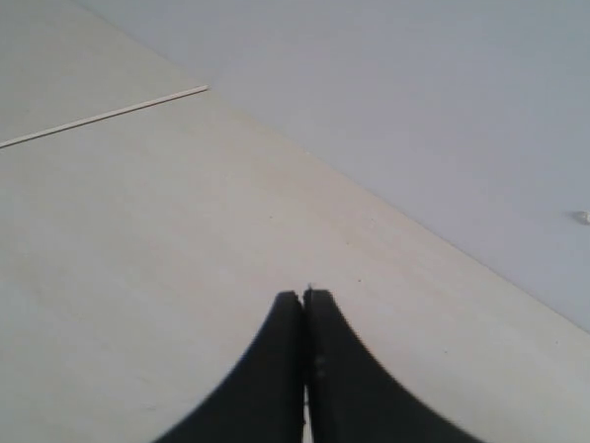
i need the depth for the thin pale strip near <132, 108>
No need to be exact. approximately 56 centimeters
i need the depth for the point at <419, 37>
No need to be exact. approximately 55 centimeters
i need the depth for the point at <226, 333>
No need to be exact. approximately 38 centimeters
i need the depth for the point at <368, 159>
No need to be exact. approximately 63 centimeters
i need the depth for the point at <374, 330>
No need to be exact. approximately 46 centimeters
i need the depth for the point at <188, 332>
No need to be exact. approximately 36 centimeters
